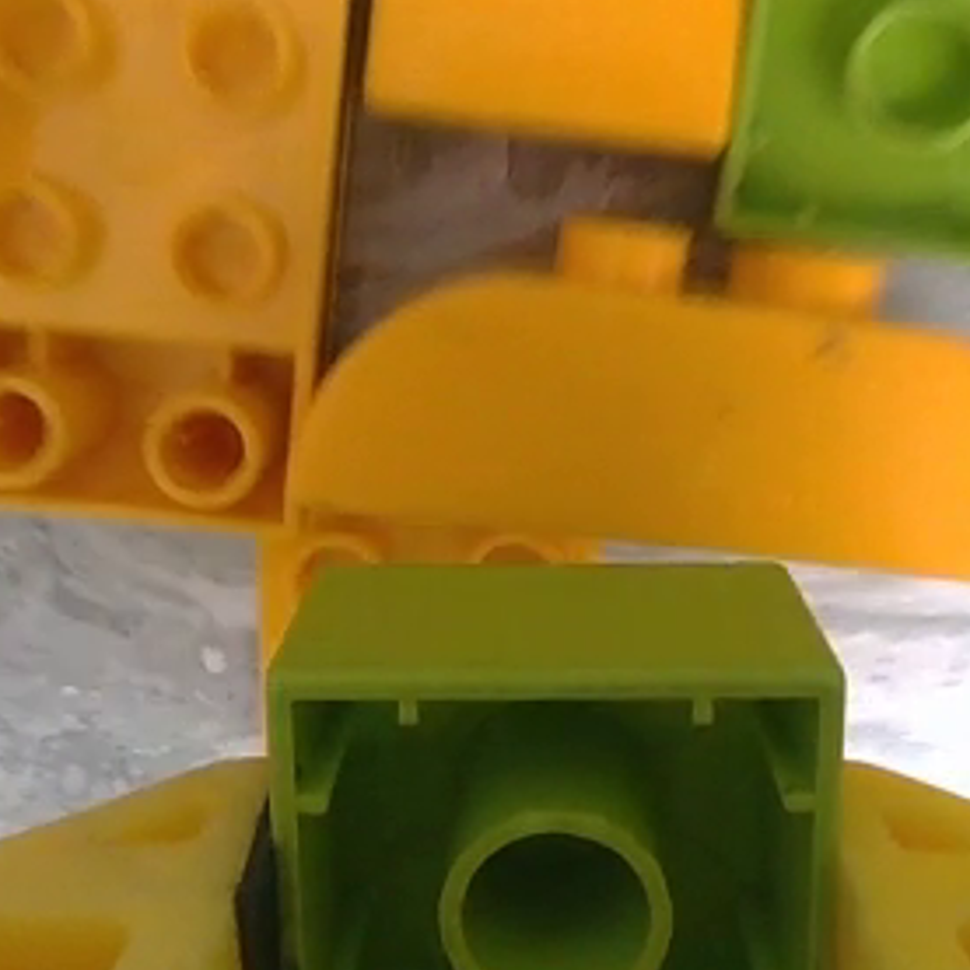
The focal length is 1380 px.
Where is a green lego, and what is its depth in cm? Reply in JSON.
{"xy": [558, 779], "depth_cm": 8.3}
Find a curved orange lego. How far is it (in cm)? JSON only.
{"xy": [558, 407], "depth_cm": 10.4}
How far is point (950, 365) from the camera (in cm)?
10.3
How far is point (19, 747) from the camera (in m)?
0.138
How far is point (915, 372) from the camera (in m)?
0.103
